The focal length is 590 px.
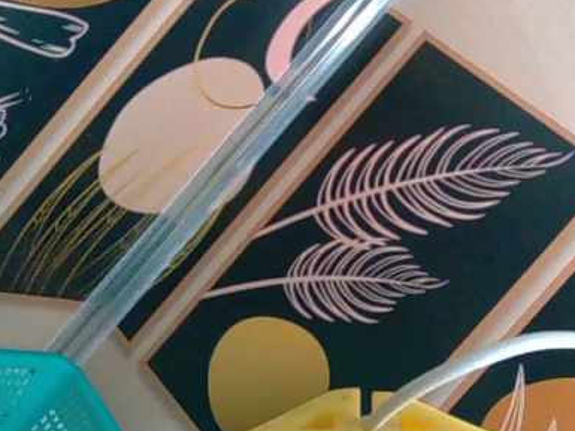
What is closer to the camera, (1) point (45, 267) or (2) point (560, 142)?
(2) point (560, 142)

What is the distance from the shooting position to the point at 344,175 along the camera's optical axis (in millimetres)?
812

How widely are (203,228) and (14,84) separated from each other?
14.16 inches

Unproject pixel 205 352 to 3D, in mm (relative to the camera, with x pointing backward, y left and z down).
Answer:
(-848, 113, 193)

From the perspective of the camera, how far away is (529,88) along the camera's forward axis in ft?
2.378

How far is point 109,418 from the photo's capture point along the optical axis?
0.721 m

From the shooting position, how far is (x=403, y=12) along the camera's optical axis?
2.689 ft

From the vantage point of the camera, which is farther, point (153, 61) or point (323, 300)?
point (323, 300)

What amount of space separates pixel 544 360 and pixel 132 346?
57.6cm

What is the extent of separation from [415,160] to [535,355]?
28.7cm

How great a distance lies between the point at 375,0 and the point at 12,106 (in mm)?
486

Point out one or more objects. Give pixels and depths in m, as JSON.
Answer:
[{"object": "teal basket", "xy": [72, 422], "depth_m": 0.723}]

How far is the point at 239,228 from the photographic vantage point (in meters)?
0.863

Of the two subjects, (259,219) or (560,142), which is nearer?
(560,142)

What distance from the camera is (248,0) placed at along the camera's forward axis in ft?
2.322

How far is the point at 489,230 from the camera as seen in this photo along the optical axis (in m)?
0.716

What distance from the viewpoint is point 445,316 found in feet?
2.361

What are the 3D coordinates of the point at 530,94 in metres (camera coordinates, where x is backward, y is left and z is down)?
(-0.724, -0.311, -0.155)
